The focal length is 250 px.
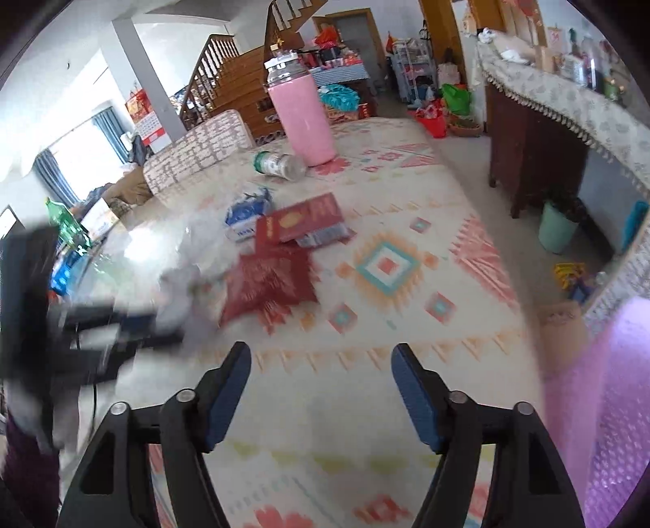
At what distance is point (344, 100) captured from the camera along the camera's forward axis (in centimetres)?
185.9

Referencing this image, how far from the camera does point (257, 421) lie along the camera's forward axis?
146 millimetres

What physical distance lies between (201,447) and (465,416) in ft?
0.271

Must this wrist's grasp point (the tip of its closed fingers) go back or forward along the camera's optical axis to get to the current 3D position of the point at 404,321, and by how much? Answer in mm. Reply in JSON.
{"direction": "forward", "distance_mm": 33}

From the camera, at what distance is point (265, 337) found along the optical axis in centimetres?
18.8

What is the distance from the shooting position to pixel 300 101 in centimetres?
27.7

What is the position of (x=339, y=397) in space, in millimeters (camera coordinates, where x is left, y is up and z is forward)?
(-12, -73, 143)

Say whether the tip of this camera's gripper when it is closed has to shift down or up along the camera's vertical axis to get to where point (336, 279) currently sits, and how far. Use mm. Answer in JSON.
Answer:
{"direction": "up", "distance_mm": 37}

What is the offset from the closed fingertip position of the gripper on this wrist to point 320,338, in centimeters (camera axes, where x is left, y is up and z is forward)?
(0.1, -0.5, 4.4)

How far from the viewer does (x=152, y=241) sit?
404mm

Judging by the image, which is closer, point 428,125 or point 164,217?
point 164,217

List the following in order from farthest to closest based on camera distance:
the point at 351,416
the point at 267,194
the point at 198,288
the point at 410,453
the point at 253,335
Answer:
the point at 267,194 → the point at 198,288 → the point at 253,335 → the point at 351,416 → the point at 410,453

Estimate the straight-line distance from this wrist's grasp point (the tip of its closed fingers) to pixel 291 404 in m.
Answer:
0.053

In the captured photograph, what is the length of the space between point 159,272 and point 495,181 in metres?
1.783

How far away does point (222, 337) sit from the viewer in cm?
20.1

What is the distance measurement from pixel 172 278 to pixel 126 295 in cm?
18.0

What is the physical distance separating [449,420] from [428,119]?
2.568 meters

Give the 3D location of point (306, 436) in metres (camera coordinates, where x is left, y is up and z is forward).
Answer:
(0.009, -0.096, 0.132)

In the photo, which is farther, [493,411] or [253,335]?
[253,335]

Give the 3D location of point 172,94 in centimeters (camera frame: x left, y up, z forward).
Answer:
(317.4, 397.2, 348.5)

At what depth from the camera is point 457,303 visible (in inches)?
6.16

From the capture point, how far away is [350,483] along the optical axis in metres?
0.106

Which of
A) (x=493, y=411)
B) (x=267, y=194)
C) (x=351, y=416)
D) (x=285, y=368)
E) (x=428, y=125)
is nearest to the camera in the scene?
(x=493, y=411)

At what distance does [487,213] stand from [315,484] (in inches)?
59.91

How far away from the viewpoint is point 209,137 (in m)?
0.594

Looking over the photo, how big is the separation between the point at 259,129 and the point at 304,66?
3.054 metres

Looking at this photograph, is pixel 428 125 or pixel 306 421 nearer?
pixel 306 421
